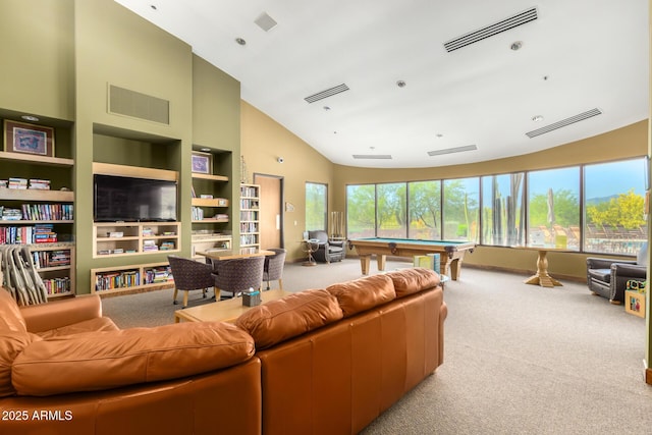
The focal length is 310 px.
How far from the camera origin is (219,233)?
21.5ft

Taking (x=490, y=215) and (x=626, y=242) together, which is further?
(x=490, y=215)

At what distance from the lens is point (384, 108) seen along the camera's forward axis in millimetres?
6027

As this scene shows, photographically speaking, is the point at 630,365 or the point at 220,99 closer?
the point at 630,365

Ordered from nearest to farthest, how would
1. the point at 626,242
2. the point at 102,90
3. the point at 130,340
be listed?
the point at 130,340 → the point at 102,90 → the point at 626,242

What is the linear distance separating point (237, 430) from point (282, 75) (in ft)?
19.1

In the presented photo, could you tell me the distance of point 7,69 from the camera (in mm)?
4109

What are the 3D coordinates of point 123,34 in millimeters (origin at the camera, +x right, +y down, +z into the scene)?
(-3219, -2919, 4934)

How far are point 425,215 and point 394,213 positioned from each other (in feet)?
2.99

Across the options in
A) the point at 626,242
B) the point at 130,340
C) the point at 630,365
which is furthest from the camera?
the point at 626,242

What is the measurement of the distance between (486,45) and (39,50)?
6119mm

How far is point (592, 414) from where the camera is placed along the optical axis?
2.01 m

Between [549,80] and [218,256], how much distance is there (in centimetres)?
555

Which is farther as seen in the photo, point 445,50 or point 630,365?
point 445,50

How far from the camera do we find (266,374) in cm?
125

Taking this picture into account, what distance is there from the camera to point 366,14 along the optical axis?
13.0 ft

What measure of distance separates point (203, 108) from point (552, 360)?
6.44 meters

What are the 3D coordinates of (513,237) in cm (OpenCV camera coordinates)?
(432, 47, 712)

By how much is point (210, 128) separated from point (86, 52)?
6.86 feet

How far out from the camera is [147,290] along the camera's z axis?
5.25 meters

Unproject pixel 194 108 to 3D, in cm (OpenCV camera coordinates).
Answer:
(-252, -208, 591)

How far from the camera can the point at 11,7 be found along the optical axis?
13.7 ft

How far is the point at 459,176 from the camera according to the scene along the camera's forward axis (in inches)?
313
